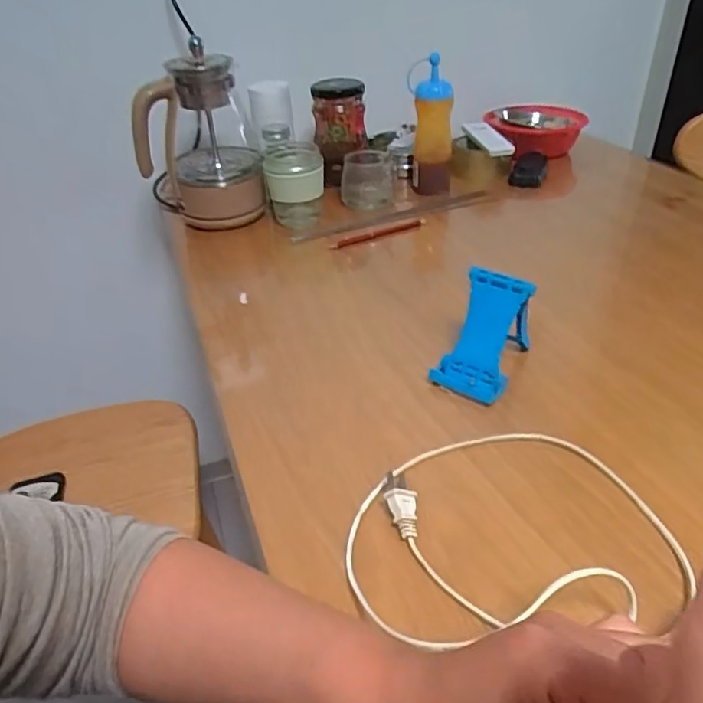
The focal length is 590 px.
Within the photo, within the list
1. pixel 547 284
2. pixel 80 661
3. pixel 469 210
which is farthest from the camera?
pixel 469 210

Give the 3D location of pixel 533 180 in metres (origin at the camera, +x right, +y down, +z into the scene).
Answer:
(0.293, -0.276, 0.944)

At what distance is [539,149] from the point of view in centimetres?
103.2

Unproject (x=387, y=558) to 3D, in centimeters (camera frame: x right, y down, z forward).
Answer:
(2.5, 14.3, 40.3)

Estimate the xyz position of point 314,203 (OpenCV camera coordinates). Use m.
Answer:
(-0.055, -0.218, 0.861)

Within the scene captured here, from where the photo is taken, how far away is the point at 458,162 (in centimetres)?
93.7

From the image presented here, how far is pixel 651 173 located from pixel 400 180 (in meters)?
0.445

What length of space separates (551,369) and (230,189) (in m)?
0.521

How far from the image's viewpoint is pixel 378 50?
86.1cm

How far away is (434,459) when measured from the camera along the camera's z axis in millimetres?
478

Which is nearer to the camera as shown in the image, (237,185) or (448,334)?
(448,334)

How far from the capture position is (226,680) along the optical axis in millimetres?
290

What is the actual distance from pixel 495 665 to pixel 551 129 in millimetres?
1006

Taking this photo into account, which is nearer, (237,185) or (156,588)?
(156,588)

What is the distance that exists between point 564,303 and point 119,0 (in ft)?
2.507

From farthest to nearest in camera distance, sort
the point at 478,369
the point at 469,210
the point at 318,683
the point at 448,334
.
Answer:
the point at 469,210 > the point at 448,334 > the point at 478,369 > the point at 318,683

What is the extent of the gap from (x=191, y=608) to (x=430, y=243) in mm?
626

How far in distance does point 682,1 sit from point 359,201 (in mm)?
834

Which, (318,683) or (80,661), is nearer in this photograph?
(318,683)

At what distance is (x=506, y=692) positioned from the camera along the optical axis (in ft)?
0.713

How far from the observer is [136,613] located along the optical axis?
1.026 ft

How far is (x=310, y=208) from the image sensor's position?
0.865 metres

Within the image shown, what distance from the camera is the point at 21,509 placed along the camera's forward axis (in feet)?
1.015
